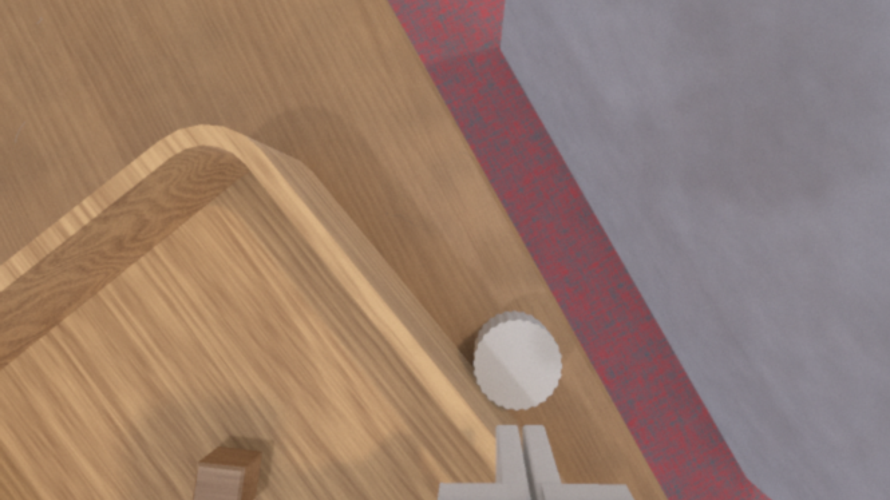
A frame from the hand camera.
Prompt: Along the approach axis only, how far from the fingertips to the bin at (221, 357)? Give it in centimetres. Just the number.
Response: 9.4

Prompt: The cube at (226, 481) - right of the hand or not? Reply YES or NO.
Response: NO

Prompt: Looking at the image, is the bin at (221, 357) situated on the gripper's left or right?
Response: left

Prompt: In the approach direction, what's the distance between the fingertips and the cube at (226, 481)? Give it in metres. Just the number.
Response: 0.074

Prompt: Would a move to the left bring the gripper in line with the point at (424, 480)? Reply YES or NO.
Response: YES

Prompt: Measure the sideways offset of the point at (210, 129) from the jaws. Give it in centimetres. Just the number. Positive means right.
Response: -9.7

